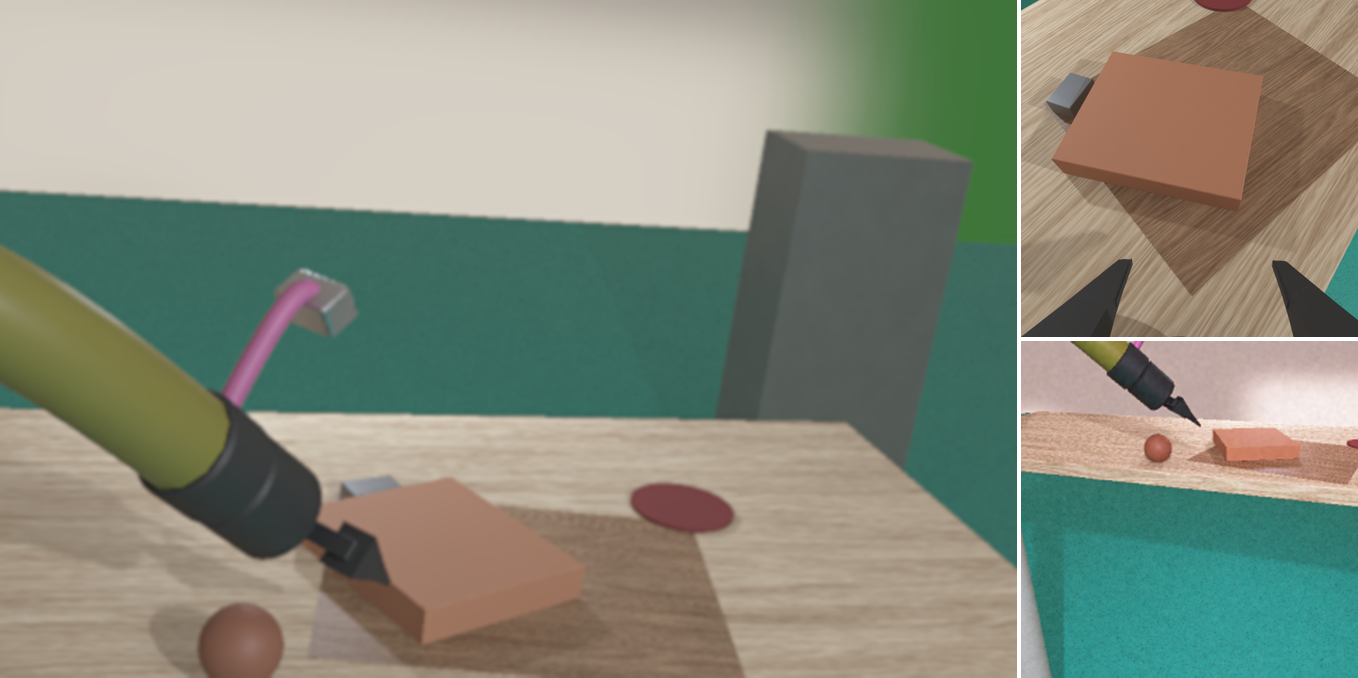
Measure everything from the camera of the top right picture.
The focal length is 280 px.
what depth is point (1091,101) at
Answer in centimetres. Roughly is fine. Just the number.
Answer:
30
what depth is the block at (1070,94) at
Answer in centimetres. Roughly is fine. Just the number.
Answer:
32
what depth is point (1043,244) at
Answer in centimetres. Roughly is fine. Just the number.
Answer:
26
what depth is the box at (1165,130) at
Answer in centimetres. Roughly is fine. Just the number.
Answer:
28
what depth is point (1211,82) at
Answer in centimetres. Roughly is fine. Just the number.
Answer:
31
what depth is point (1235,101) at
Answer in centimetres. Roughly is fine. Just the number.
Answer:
29
